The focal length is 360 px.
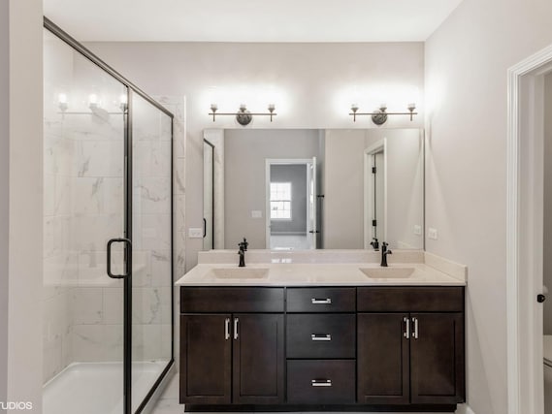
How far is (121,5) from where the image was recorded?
236 centimetres

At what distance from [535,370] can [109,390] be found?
234 centimetres

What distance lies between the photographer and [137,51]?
2914 millimetres

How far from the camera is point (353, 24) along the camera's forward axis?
2.68 meters

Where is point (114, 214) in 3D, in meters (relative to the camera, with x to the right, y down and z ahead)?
(-0.98, 0.05, 2.13)

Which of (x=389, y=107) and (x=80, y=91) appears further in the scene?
(x=389, y=107)

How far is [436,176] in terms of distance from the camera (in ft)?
9.12

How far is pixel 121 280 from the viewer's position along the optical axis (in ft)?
7.19

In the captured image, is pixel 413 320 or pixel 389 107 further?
pixel 389 107

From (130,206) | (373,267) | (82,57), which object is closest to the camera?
(82,57)

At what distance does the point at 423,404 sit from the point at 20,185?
2.69m

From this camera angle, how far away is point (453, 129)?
8.23 feet

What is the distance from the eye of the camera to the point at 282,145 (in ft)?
9.83

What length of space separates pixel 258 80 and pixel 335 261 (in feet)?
5.35

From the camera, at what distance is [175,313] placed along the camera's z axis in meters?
2.91

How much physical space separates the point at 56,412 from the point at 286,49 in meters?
2.97

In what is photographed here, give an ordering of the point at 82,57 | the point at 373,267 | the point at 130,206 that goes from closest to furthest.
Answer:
1. the point at 82,57
2. the point at 130,206
3. the point at 373,267

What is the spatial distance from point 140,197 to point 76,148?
49cm

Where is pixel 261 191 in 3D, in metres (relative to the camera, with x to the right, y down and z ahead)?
(-0.12, -0.13, 3.01)

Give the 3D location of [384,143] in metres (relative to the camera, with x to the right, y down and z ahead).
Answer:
(0.90, -0.53, 2.99)

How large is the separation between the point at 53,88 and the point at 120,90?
44 cm

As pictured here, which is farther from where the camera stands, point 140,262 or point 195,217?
point 195,217

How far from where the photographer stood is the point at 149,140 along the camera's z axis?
2553 millimetres
